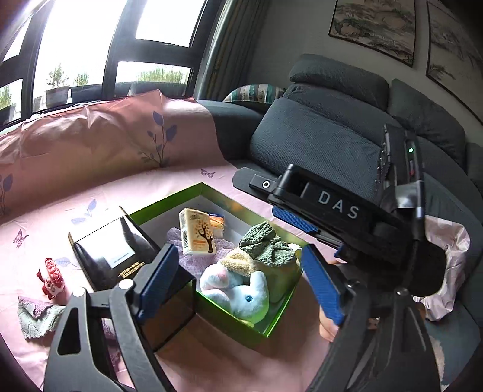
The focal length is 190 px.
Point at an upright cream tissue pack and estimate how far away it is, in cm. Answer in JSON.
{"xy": [196, 232], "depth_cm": 28.8}
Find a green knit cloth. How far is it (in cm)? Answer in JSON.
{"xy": [266, 244], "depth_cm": 24.1}
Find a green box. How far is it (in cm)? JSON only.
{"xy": [166, 200], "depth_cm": 32.6}
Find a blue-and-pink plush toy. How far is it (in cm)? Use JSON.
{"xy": [241, 295], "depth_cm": 21.2}
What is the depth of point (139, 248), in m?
0.17
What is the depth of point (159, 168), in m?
0.55
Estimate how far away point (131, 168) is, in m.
0.48
